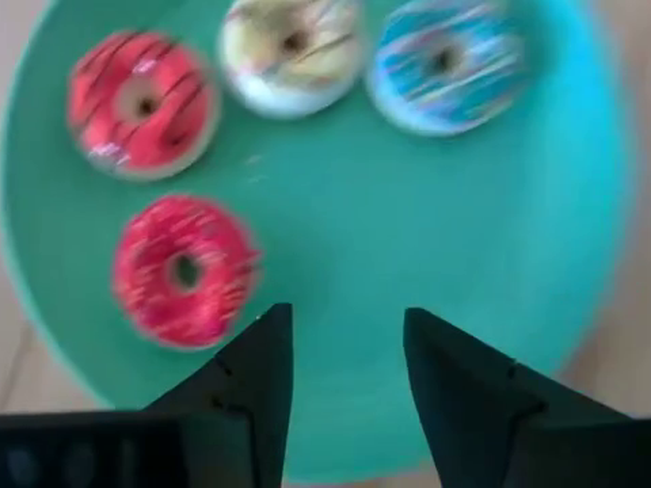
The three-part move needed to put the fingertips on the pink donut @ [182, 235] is 5.1 cm left, 1.2 cm up and 3.3 cm forward.
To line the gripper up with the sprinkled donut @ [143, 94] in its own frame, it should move 6.6 cm left and 5.4 cm up.
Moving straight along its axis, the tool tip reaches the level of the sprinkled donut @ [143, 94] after 5.5 cm.
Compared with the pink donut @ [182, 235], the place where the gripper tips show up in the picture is lower.
